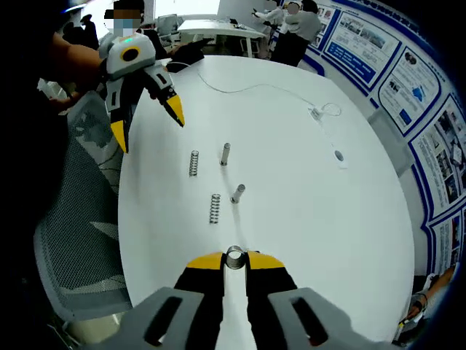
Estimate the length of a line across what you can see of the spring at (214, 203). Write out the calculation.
Real size: about 5.4 cm
Edge pixels: (213, 223), (216, 193)
Apparent size = sqrt((216 - 213)^2 + (223 - 193)^2) = 30 px
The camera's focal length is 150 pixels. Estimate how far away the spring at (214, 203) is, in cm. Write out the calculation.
Distance = focal length * real size / apparent size = 150 * 5.4 / 30 = 27.0 cm
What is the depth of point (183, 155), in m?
0.31
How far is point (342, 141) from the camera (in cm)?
45.1
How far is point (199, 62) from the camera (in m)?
0.54
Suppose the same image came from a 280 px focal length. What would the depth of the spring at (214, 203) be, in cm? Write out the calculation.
Distance = focal length * real size / apparent size = 280 * 5.4 / 30 = 50.4 cm
